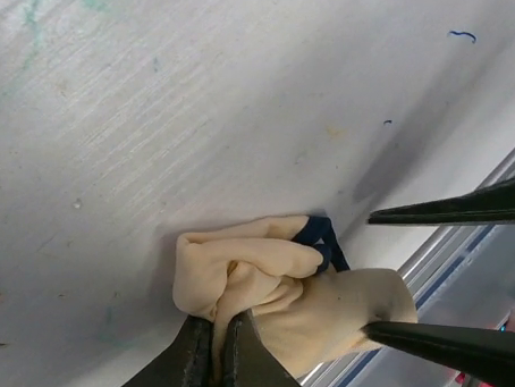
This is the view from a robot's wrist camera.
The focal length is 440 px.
sideways move to the tan cloth seen at (236, 269): Right 4 mm.
